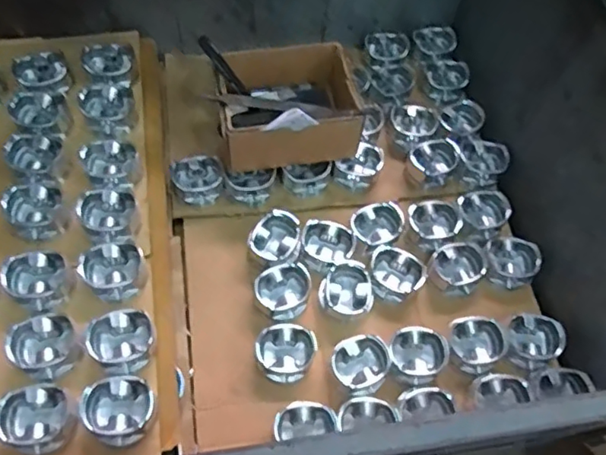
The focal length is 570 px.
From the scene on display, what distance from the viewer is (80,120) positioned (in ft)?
2.761

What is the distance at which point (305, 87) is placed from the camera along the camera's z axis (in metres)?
0.893

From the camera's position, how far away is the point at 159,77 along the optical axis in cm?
93.5

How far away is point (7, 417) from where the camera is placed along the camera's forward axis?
2.062 feet

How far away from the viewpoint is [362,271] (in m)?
0.801

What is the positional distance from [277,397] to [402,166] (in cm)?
40.5

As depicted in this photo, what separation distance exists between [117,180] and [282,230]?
24.1 centimetres

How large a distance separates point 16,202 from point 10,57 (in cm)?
25.7

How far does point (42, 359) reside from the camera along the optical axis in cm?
65.0

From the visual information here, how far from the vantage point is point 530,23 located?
78.8 cm

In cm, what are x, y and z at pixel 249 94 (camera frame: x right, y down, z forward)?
(-7.8, -19.5, 84.0)

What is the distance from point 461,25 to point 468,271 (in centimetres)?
44.5

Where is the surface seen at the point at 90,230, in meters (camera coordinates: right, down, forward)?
(-0.272, 0.003, 0.732)

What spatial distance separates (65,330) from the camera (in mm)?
690

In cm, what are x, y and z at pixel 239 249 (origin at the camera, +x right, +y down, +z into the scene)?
(-9.2, 3.3, 83.2)

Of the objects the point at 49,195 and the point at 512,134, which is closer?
the point at 49,195

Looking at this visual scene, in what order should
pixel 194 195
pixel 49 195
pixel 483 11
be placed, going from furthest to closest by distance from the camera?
pixel 483 11 > pixel 194 195 > pixel 49 195

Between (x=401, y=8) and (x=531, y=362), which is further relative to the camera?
(x=401, y=8)

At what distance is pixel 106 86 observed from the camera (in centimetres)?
83.5

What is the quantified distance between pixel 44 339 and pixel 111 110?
1.141ft

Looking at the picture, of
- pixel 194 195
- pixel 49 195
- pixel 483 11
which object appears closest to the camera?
pixel 49 195

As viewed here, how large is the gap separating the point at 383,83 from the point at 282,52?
20.6 cm
